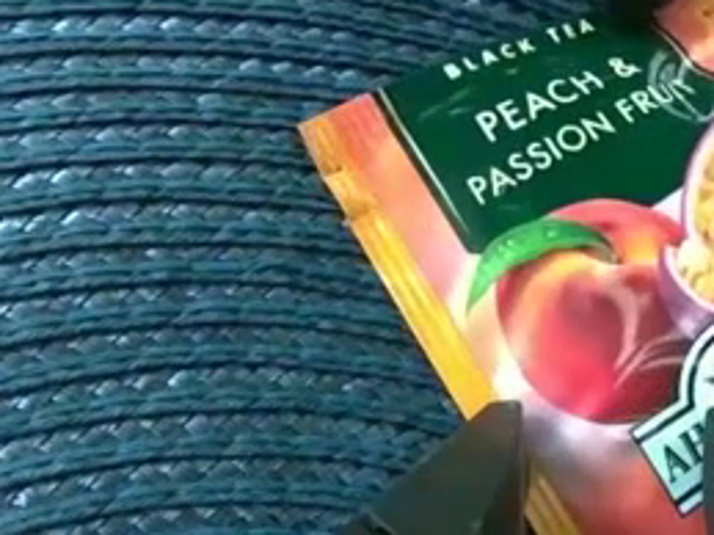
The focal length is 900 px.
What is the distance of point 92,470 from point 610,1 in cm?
8.1

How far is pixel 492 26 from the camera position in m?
0.11

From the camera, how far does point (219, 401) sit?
0.330ft

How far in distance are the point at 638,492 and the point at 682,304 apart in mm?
23

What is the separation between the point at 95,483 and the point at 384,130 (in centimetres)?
5.0

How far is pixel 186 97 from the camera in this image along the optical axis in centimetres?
10.8

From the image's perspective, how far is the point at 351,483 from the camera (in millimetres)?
99

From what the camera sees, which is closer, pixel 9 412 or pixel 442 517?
pixel 442 517

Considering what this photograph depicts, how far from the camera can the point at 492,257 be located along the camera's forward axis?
10.3 cm

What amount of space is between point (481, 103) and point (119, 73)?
41 mm

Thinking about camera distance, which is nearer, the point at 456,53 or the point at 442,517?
the point at 442,517

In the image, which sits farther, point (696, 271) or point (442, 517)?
point (696, 271)

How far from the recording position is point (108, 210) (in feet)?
0.34

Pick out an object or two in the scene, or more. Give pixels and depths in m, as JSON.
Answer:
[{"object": "orange-red tea sachet", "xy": [676, 268], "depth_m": 0.103}]

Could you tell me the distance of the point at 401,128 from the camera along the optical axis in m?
0.11

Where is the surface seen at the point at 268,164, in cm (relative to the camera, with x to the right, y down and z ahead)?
(-0.9, -1.2, 10.7)

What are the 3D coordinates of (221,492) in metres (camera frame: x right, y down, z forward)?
(-0.014, 0.024, 0.099)

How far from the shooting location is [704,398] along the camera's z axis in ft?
0.33
